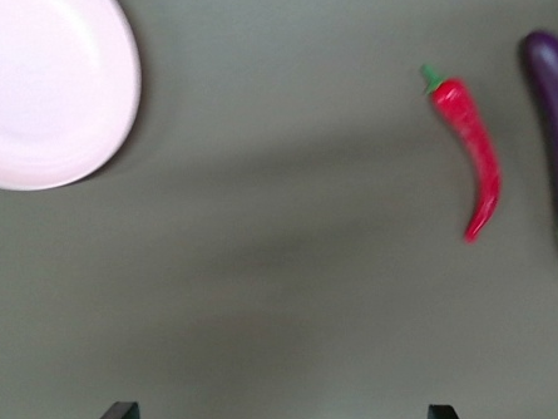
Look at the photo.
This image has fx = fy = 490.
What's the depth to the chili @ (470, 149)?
16.8in
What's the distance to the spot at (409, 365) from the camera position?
20.1in
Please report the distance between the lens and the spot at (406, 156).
17.5in
